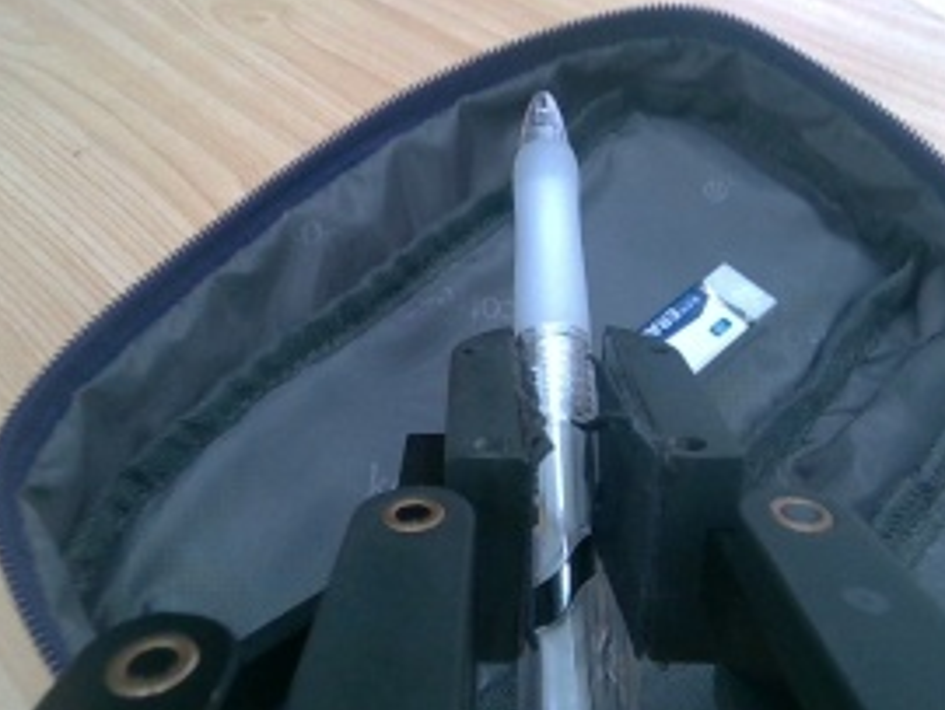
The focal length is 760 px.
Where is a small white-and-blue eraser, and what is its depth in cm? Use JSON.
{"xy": [708, 320], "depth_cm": 18.2}
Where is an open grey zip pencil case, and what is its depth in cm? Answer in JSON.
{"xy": [334, 330], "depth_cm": 18.3}
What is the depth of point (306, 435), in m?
0.171
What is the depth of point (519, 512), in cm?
7.7
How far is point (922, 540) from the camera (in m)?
0.131
